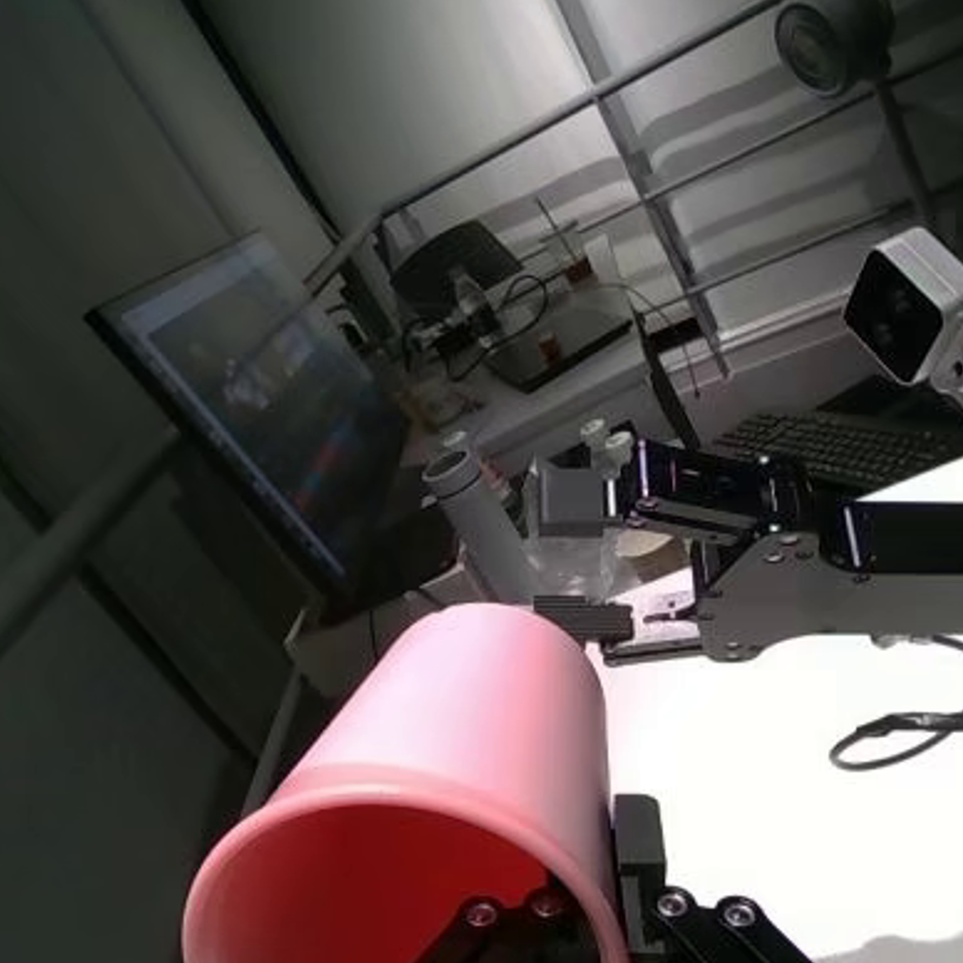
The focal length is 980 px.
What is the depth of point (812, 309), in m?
3.197
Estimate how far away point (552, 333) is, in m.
1.815
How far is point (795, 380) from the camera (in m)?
2.961
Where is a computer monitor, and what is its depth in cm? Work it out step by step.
Position in the image: (224, 338)
Edges: (171, 273), (378, 514)
Size in pixels = √((378 - 171)² + (514 - 273)²) = 318 px
True size ≈ 36.3 cm
Depth = focal length · true size / size in pixels = 980 · 36.3 / 318 = 111.9 cm
